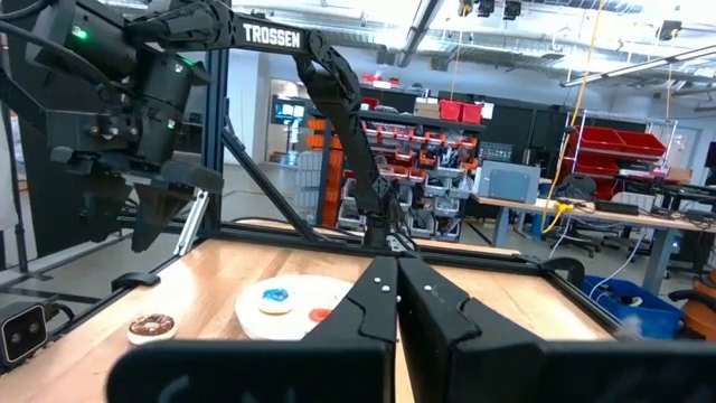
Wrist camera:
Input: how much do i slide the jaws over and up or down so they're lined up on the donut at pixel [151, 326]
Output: 25.3 cm to the left and 22.3 cm down
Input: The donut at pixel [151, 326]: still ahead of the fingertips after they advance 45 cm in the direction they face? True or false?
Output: False
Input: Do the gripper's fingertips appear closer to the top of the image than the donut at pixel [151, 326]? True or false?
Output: True
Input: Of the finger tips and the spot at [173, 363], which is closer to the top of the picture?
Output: The finger tips
